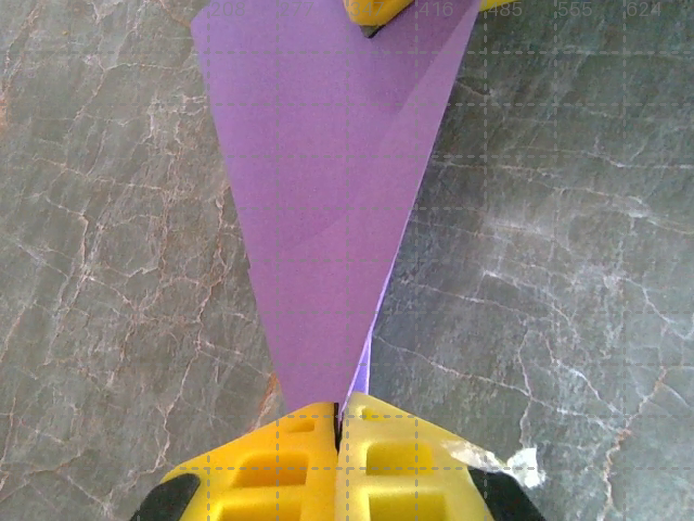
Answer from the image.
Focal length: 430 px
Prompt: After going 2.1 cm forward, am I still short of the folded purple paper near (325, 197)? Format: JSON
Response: {"value": true}

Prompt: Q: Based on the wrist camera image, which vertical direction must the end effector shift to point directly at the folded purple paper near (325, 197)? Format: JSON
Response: {"value": "up"}

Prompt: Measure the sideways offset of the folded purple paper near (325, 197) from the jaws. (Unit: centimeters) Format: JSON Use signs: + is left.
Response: {"left_cm": 0.7}

